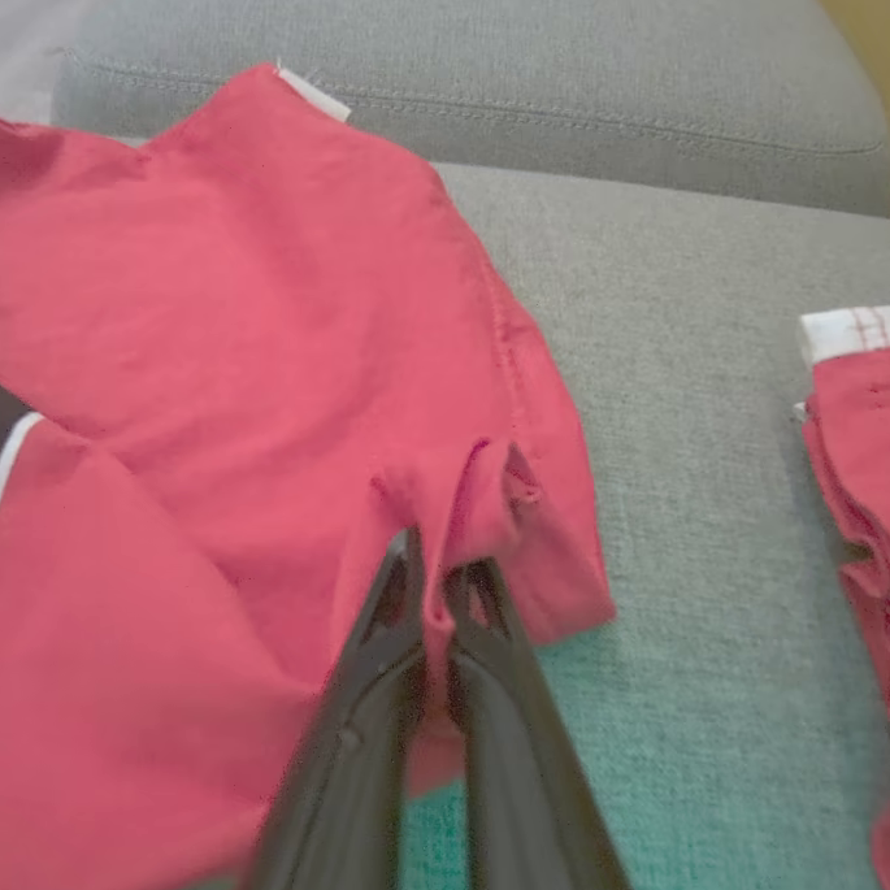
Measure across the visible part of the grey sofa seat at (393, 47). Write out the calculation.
Real span ≈ 50.5 cm
Opposite edges: (88, 15), (877, 98)
Span in pixels = √((877 − 88)² + (98 − 15)²) = 793 px
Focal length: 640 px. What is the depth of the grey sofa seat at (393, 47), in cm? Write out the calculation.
Depth = focal length × real span / span in pixels = 640 × 50.5 / 793 = 40.8 cm
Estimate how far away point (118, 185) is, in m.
0.215
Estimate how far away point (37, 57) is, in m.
1.032
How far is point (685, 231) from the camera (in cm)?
24.6
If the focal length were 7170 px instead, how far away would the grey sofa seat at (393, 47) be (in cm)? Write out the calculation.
Depth = focal length × real span / span in pixels = 7170 × 50.5 / 793 = 456.6 cm
